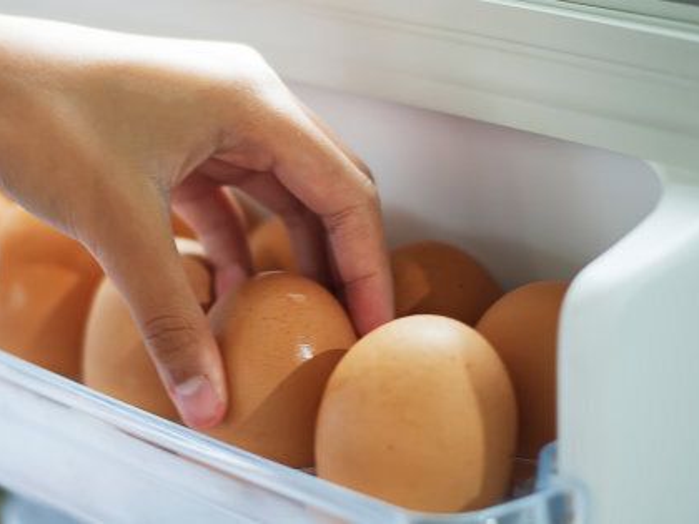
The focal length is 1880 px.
What's the camera depth reading for the brown egg at 420,418? No need to be exact.
42 centimeters
From this vantage point, how far off is the spot at pixel 673,333? No need to be exact.
42 centimeters
Camera-to-spot at pixel 431,366 range? No need to be exact.
43 centimeters
how about the spot at pixel 297,225, is it farther than 120 centimeters from the camera
(yes/no)
no
Depth reading at the spot at pixel 32,195? No need to be exact.
46 centimeters
